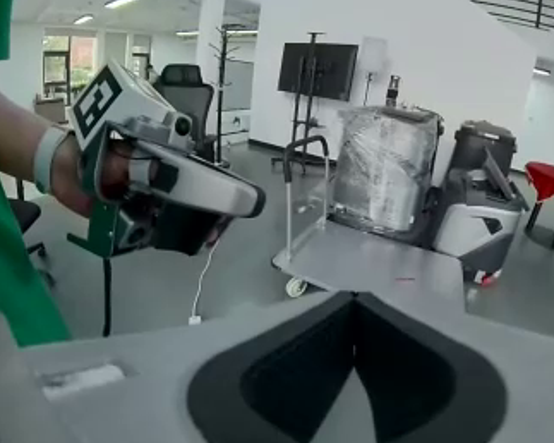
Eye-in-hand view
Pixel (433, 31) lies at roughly 207 centimetres from the camera.
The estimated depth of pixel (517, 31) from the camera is 217 centimetres.
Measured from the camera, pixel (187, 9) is 448 centimetres away.
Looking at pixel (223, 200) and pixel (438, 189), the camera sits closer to pixel (223, 200).
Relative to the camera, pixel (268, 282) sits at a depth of 165 centimetres.
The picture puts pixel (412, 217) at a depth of 167 centimetres.
